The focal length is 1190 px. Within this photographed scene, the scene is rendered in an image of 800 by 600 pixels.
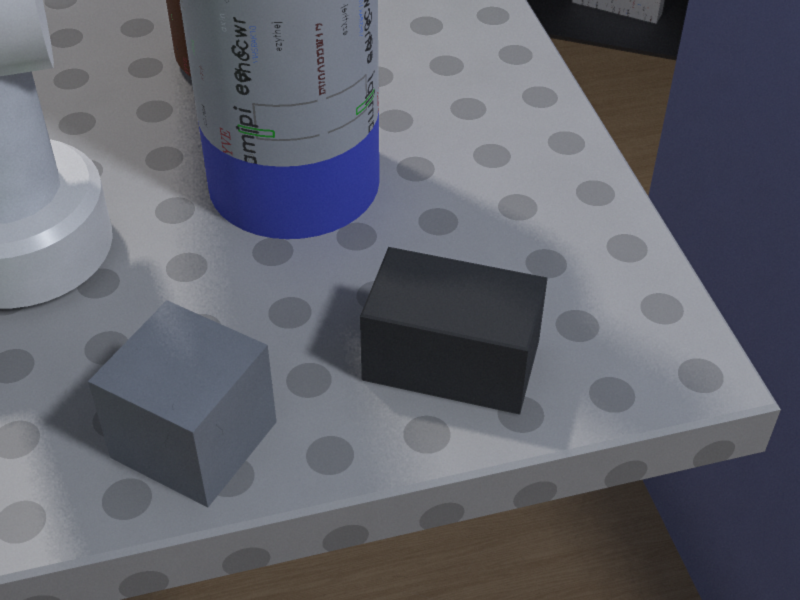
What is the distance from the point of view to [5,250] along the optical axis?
1.473 ft

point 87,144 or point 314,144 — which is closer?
point 314,144

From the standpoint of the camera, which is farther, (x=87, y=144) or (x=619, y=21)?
(x=619, y=21)

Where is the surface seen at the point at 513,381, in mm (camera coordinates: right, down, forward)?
(41, 29, 424)

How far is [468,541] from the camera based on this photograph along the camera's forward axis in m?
1.469

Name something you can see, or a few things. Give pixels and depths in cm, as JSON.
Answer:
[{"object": "box", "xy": [452, 329], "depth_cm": 41.7}]

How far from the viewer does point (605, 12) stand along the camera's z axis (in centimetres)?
226.5

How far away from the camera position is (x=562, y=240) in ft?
1.647

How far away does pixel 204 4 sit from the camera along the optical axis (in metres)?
0.429

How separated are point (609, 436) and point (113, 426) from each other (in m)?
0.176

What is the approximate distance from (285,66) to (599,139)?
0.174m

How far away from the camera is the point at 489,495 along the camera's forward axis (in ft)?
1.415

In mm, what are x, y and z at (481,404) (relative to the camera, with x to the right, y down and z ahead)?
(30, 39, 439)

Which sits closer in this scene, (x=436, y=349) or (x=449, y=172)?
(x=436, y=349)

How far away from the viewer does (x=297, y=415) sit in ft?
1.434

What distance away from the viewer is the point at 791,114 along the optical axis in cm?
101.7

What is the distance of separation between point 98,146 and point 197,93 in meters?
0.093

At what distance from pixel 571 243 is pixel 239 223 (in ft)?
0.462
